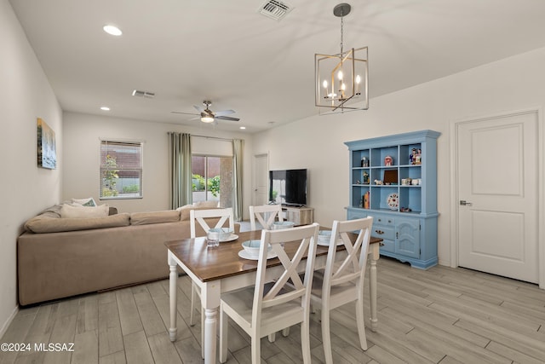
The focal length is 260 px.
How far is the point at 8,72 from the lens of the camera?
219 cm

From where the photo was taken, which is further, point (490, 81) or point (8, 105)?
point (490, 81)

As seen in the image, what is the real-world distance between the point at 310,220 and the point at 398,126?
8.77ft

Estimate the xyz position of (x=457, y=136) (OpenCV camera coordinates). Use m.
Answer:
(2.62, -0.64, 3.68)

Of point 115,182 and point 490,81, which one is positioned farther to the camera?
point 115,182

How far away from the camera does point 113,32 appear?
2.67 m

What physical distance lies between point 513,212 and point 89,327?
4748mm

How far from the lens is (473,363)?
178 centimetres

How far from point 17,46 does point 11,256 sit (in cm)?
193

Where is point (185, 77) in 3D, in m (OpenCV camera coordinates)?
(-1.29, -1.55, 3.83)

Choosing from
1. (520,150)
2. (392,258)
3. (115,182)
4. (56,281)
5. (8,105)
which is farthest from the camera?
(115,182)

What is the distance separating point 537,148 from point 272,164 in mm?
5302

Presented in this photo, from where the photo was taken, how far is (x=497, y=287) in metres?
3.03

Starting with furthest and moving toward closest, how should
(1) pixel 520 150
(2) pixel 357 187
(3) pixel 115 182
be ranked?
(3) pixel 115 182 → (2) pixel 357 187 → (1) pixel 520 150

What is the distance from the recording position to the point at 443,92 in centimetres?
379

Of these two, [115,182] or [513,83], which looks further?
[115,182]

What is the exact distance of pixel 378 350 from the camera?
1.91 metres

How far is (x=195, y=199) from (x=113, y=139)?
2.49 meters

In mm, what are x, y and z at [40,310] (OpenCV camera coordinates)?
(-2225, 1233, 2490)

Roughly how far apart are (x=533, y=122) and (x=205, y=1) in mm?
3857

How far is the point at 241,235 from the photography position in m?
2.37

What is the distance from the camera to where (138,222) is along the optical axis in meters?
3.12

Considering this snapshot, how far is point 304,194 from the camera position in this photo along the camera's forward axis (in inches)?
233
